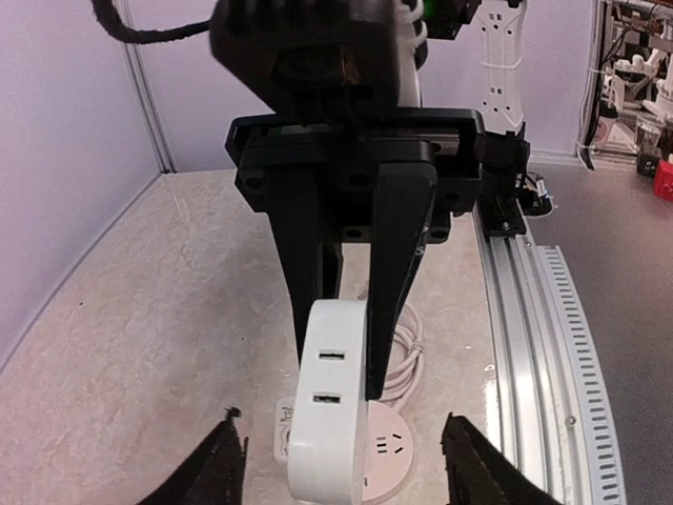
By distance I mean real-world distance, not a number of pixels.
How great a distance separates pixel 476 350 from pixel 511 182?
29.4 cm

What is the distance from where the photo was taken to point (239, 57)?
65 millimetres

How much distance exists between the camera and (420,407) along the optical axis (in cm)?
34.4

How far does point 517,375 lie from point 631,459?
0.533 ft

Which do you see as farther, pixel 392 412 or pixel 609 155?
pixel 609 155

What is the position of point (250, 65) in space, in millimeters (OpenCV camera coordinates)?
(-18, -39, 70)

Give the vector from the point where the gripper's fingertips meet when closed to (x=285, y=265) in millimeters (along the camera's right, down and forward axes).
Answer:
(-20, -46, 35)

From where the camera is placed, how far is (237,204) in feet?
2.239

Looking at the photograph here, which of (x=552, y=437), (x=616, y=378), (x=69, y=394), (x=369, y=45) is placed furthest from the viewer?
(x=69, y=394)

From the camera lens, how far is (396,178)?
122 mm

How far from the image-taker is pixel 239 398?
0.373 meters

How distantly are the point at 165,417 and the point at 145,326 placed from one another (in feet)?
0.509

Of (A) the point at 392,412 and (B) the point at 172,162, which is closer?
(A) the point at 392,412

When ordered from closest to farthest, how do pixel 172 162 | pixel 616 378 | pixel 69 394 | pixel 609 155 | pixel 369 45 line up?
pixel 369 45 → pixel 616 378 → pixel 69 394 → pixel 609 155 → pixel 172 162

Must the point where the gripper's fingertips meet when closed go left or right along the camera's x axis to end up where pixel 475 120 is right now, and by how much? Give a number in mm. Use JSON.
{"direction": "right", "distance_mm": 51}

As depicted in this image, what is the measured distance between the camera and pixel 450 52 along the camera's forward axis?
64.2cm

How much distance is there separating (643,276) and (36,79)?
1.069m

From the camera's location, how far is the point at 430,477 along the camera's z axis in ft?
0.941

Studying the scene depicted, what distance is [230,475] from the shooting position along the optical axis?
7.9cm

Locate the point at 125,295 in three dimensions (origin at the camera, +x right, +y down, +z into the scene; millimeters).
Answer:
(-335, 66, 520)

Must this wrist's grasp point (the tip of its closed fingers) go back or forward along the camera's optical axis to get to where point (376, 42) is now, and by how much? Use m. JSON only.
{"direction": "back", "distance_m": 0.029}

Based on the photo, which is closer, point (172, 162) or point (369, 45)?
point (369, 45)

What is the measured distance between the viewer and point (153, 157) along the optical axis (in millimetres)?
862

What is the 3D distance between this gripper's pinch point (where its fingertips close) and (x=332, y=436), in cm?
1.0

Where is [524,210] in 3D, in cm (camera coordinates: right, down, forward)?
(31.2, -7.0, 56.7)

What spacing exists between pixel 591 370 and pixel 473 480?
0.376m

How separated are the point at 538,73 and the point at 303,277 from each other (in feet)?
2.463
